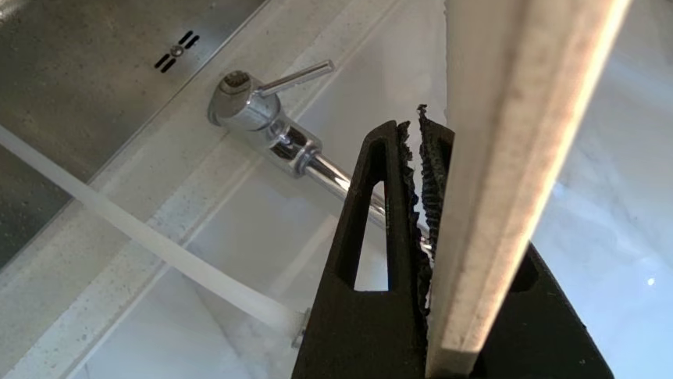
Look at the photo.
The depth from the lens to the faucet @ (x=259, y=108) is 0.431 metres.
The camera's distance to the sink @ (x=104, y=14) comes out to 0.497 metres.
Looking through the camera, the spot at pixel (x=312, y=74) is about 0.400 metres away.
